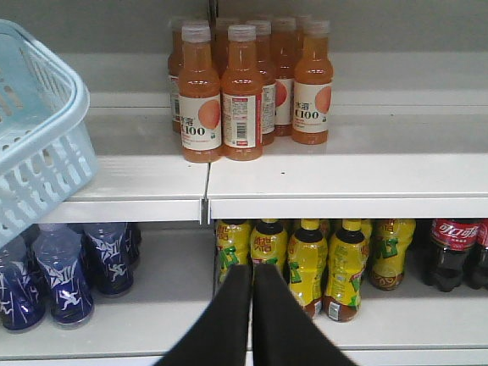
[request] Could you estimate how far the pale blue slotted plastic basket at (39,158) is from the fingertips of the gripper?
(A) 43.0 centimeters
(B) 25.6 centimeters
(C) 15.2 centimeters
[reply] (A) 43.0 centimeters
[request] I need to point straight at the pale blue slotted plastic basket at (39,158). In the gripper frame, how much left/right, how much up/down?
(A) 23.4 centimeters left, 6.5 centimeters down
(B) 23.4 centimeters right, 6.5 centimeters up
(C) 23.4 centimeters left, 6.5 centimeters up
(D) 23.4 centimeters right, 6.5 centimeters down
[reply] (A) 23.4 centimeters left, 6.5 centimeters down
